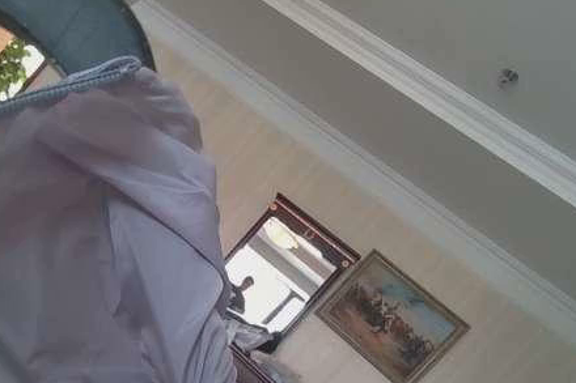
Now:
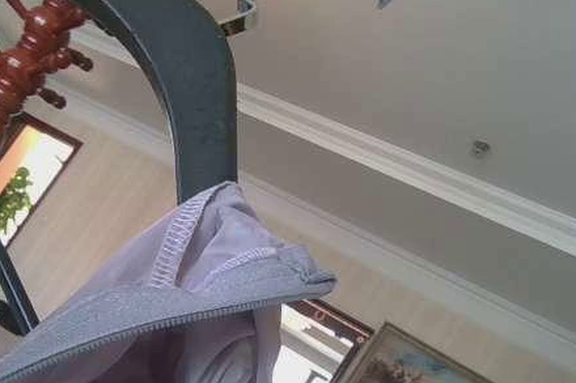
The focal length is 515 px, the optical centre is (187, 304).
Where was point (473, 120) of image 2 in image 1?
[507, 44]
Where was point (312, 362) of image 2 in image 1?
[292, 282]
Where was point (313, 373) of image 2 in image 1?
[292, 292]
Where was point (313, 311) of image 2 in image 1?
[303, 229]
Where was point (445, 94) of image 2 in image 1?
[485, 10]
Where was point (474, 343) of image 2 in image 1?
[455, 281]
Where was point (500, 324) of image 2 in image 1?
[484, 267]
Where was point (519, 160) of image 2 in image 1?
[544, 95]
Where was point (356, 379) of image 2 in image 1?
[334, 302]
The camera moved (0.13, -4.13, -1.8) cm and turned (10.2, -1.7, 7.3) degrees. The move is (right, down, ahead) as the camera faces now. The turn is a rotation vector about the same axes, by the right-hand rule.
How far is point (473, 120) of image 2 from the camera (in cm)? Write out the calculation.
Match in image 1: (507, 44)
Lens distortion: small
Corrected for the turn = (507, 44) rotated by (-10.2, 1.7, -7.3) degrees = (475, 111)
Shift in y = 111 - 120 = -9 px, too small to triangulate
Depth ~ 227.7 cm
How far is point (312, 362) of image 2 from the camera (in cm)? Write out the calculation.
Match in image 1: (292, 282)
Lens distortion: small
Corrected for the turn = (292, 282) rotated by (-10.2, 1.7, -7.3) degrees = (311, 360)
Shift in y = 360 - 362 = -2 px, too small to triangulate
Depth ~ 364.5 cm
